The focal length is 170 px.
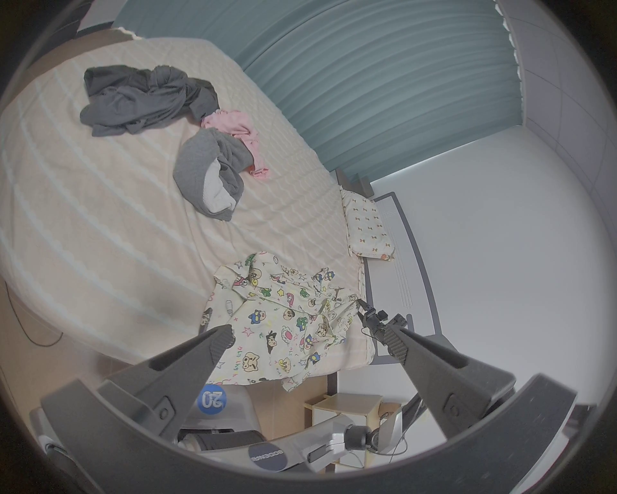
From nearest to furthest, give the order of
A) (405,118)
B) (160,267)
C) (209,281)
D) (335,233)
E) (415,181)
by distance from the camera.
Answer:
(160,267), (209,281), (335,233), (405,118), (415,181)

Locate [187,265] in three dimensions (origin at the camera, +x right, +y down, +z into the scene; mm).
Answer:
(-240, 38, 290)

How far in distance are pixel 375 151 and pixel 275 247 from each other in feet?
5.314

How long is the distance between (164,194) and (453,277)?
4.755 feet

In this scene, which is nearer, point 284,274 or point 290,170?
point 284,274

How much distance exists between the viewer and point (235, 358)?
0.979ft

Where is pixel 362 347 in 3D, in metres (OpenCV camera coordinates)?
(0.310, 0.565, 0.819)

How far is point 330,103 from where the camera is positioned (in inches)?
44.70

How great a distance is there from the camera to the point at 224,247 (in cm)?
37.7

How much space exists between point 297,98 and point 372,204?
1149 millimetres

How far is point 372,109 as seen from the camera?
1149mm

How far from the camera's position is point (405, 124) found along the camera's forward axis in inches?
47.88

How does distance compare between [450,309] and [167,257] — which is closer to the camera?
[167,257]

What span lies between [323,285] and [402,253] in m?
0.857

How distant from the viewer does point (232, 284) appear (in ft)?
1.188

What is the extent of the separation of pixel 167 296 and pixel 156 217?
156 millimetres

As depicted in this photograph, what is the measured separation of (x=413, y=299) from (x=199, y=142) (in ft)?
4.312

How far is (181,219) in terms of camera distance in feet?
0.995

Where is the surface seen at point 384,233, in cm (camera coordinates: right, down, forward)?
(63.4, -10.7, 127.8)

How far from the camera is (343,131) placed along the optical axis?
134.9 centimetres

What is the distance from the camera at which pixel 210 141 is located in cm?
32.8

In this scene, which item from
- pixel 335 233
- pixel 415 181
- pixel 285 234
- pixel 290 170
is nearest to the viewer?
pixel 285 234
